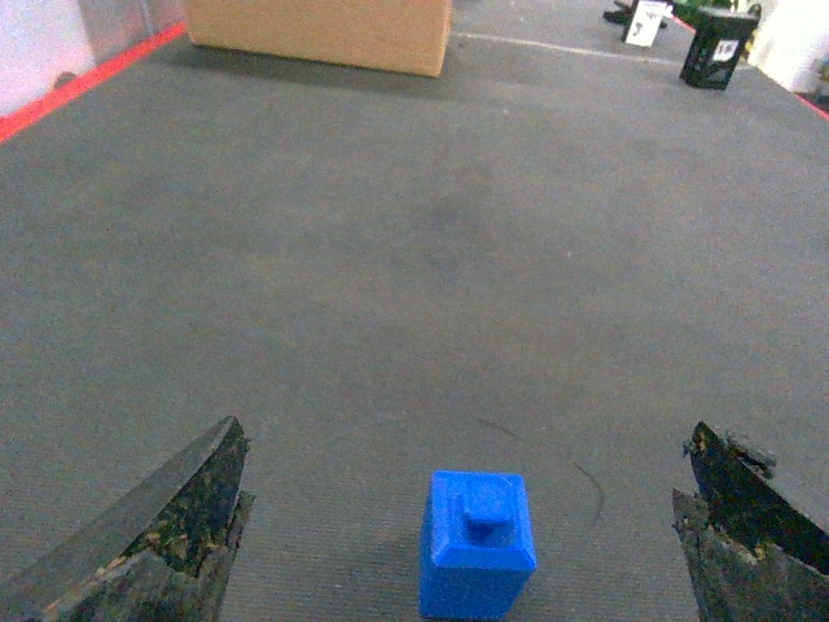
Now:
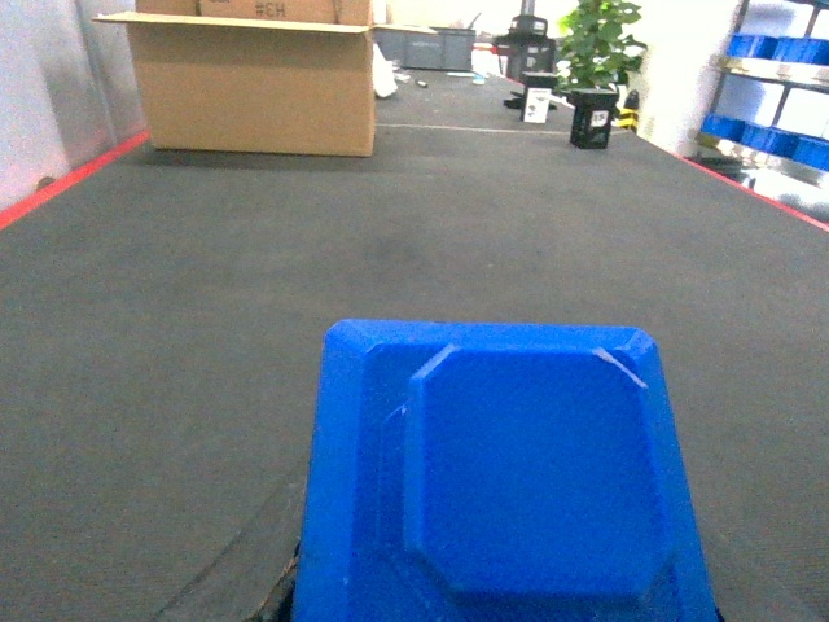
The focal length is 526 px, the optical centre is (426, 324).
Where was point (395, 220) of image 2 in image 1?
[459, 173]
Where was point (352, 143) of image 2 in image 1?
[419, 57]
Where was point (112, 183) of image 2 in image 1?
[137, 87]
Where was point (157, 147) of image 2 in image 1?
[195, 43]
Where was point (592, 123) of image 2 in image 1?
[715, 56]
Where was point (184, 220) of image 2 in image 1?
[210, 148]
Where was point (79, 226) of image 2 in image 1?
[89, 144]
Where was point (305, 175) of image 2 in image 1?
[359, 96]
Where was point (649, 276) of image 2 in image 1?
[772, 292]
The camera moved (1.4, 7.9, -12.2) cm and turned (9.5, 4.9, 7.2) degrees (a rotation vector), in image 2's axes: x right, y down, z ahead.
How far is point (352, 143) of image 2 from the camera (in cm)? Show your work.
Match in image 1: (419, 57)
Lens distortion: small
Without the rotation = (419, 57) rotated by (-9.5, -4.9, -7.2) degrees = (350, 163)
Shift in y = 163 - 143 = 20 px
Pixels from centre = 163 - 324 = -161 px
Depth = (focal length * move down - pixels from centre * move ahead) / shift = (526 * 7.9 - (-161) * (-12.2)) / 20 = (4155.4 - 1964.2) / 20 = 2191.2 / 20 = 109.6 cm
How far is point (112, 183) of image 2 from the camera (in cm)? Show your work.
Match in image 1: (137, 87)
Lens distortion: small
Without the rotation = (137, 87) rotated by (-9.5, -4.9, -7.2) degrees = (71, 216)
Shift in x = 71 - 112 = -41 px
Pixels from centre = 71 - 426 = -355 px
Depth = (focal length * move right - pixels from centre * move ahead) / shift = (526 * 1.4 - (-355) * (-12.2)) / (-41) = (736.4 - 4331) / (-41) = -3594.6 / (-41) = 87.7 cm
